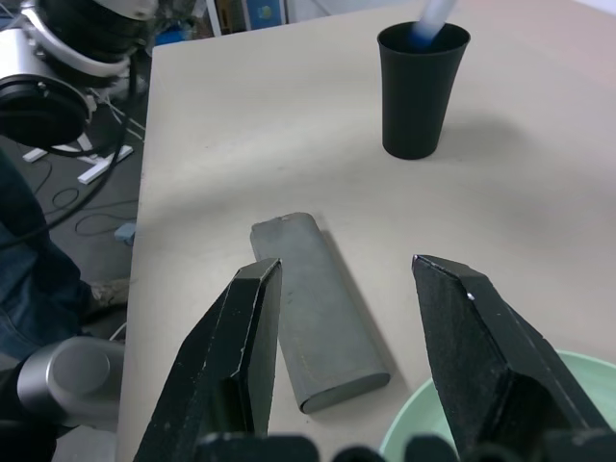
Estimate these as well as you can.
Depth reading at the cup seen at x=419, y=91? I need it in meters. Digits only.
0.335
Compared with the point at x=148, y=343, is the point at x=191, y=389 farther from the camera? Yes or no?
no
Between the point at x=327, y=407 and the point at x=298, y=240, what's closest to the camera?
point at x=327, y=407
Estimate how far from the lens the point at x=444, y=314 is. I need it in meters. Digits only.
0.083
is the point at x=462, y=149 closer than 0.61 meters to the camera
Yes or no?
yes
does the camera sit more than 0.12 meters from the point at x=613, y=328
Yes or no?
yes
